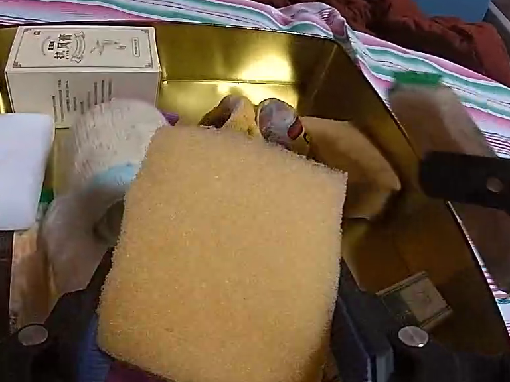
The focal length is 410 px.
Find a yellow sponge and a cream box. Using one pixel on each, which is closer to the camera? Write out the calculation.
Yellow sponge: at (225, 268), depth ≈ 8.9 cm
Cream box: at (82, 72), depth ≈ 23.2 cm
Comparison: 8.9 < 23.2
Answer: yellow sponge
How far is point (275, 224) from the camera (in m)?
0.097
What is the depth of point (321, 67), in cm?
33.5
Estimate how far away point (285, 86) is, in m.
0.347
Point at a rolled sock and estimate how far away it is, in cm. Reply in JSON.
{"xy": [112, 142], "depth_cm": 17.1}
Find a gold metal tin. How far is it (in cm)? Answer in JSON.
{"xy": [366, 93], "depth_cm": 28.4}
